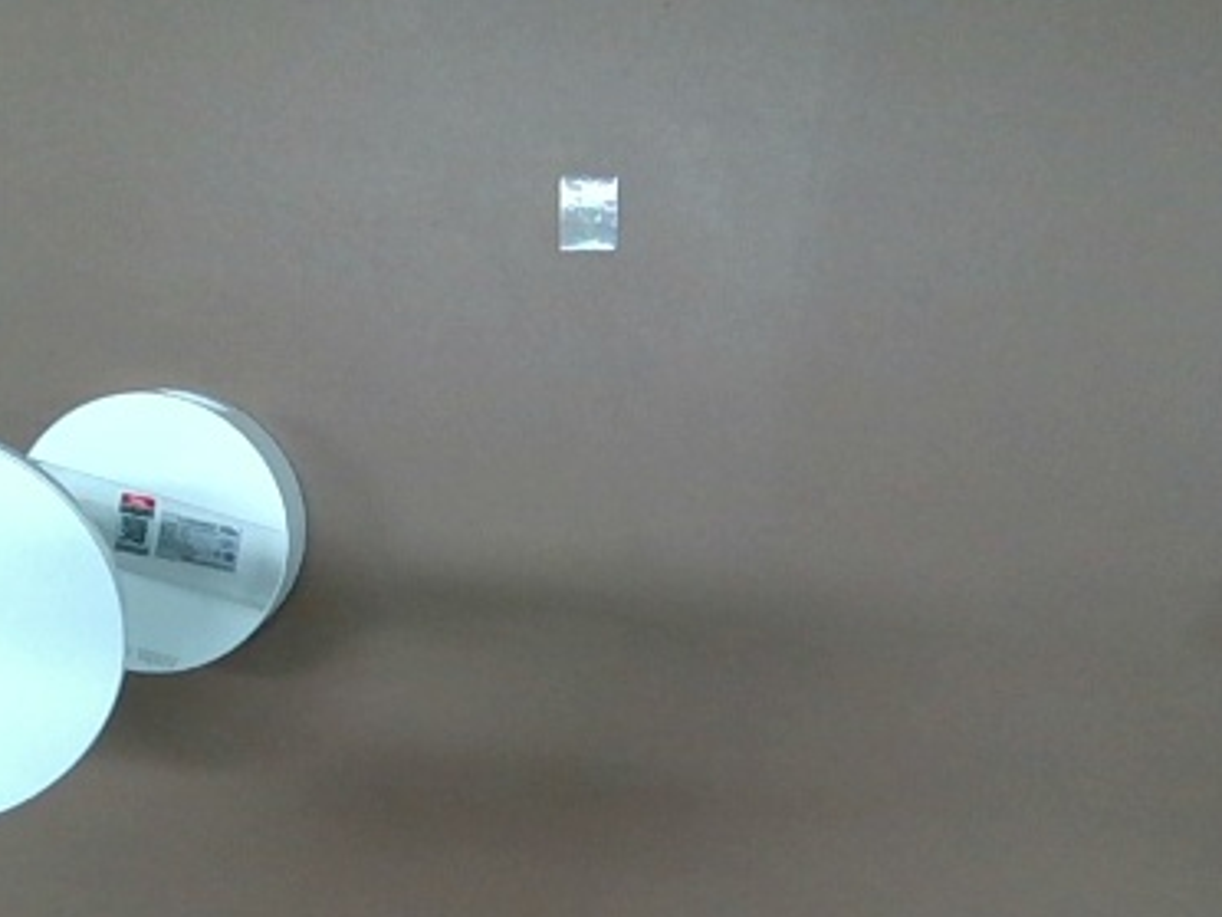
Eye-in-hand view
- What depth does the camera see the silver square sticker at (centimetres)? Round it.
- From the viewpoint of this photo, the silver square sticker is 53 centimetres away.
